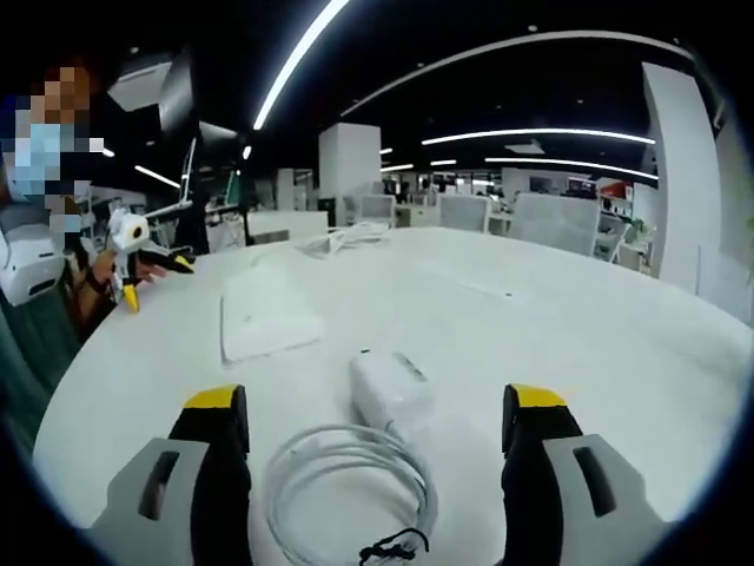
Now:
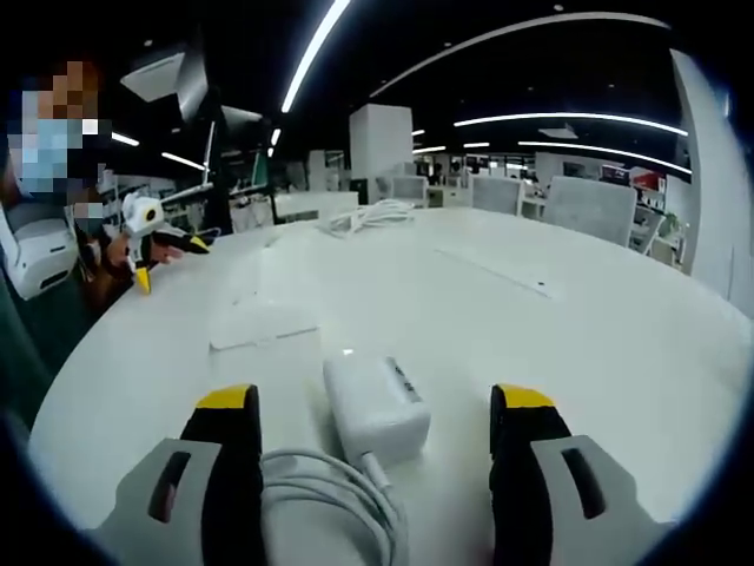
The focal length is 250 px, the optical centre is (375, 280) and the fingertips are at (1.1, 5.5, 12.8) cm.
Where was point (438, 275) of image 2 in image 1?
[419, 292]
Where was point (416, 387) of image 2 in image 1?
[422, 372]
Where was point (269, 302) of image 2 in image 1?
[265, 317]
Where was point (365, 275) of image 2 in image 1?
[353, 293]
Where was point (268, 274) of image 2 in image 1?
[258, 292]
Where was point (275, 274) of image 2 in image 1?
[265, 292]
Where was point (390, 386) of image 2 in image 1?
[401, 373]
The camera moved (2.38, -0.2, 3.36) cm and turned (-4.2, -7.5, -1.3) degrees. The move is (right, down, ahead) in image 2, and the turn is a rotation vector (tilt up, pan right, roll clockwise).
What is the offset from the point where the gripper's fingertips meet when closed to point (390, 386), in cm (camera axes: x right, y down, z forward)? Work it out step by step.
Match in image 1: (401, 373)
Lens distortion: small
Corrected for the turn = (401, 373) rotated by (4.2, 7.5, 1.3) degrees = (432, 355)
Shift in x = 432 − 390 = 42 px
Pixels from centre = 432 − 375 = 57 px
Depth = (focal length × move right − pixels from centre × move ahead) ÷ shift = (250 × 2.38 − 57 × 3.36) ÷ 42 = (595 − 191.52) ÷ 42 = 403.48 ÷ 42 = 9.6 cm
Right of the camera ≈ 0.6 cm
Down from the camera ≈ 4.3 cm
Offset = (right, down, depth) − fingertips = (0.6, 4.3, 9.6) − (1.1, 5.5, 12.8) = (-0.5, -1.2, -3.2) cm
Between the fingers? maybe
